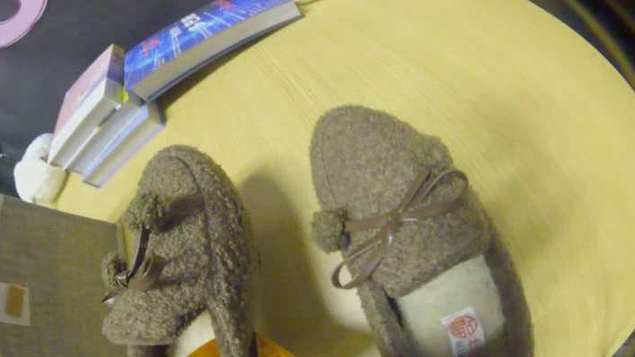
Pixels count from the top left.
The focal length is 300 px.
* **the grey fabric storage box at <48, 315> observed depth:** 0.146 meters.
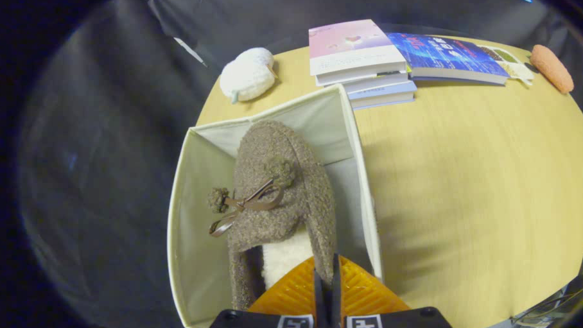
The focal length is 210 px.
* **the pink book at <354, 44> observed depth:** 0.333 meters.
